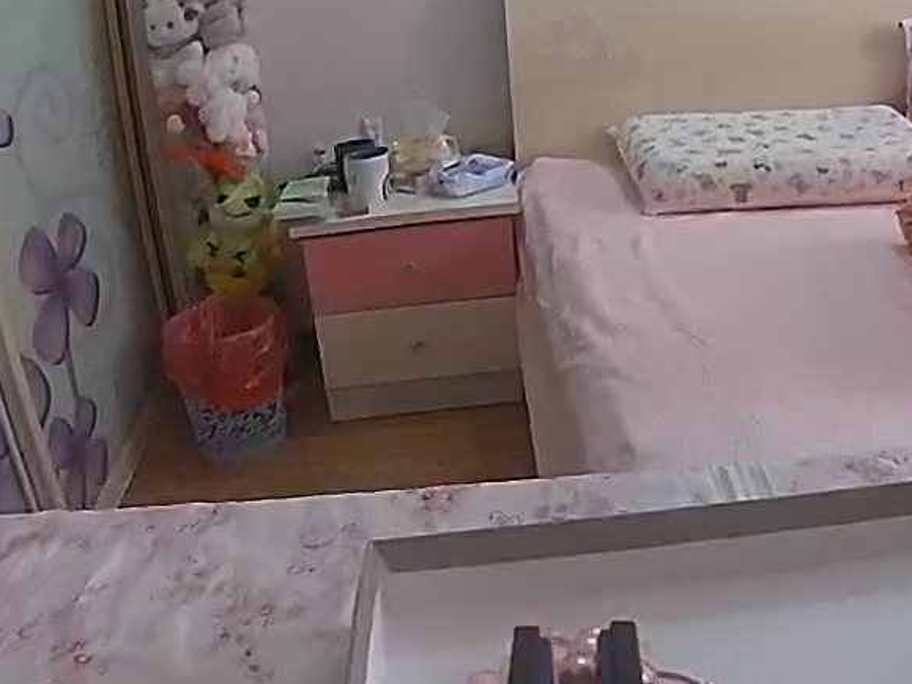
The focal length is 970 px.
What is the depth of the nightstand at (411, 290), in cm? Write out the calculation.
Physical span: about 46.5 cm
Opposite edges: (401, 194), (424, 408)
Apparent span = sqrt((424 - 401)^2 + (408 - 194)^2) = 215 px
Distance from the camera = focal length * physical span / apparent span = 970 * 46.5 / 215 = 209.8 cm
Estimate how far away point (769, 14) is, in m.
2.065
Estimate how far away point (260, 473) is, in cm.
192.4
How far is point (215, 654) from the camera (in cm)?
34.3
